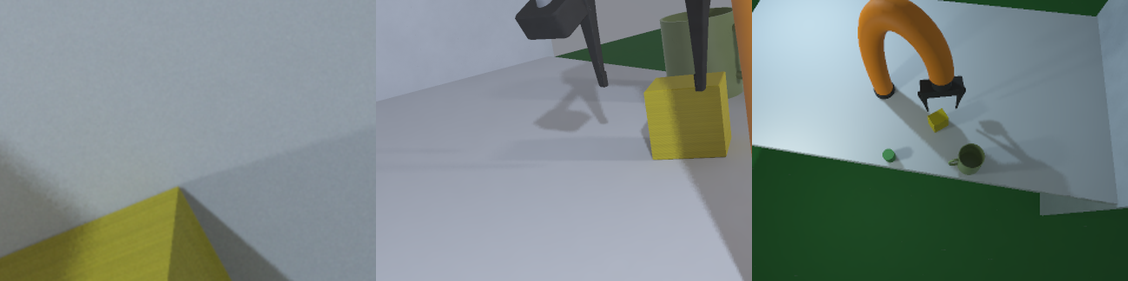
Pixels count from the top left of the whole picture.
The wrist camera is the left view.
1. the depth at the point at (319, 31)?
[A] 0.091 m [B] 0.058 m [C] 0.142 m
C
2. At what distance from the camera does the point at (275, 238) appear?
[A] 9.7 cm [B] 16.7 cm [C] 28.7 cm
B
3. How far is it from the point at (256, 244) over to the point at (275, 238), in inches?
0.2 in.
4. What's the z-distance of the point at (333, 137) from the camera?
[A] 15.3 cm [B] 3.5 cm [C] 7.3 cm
A
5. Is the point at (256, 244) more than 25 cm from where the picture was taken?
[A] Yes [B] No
B
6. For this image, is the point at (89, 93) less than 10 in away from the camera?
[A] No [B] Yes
B
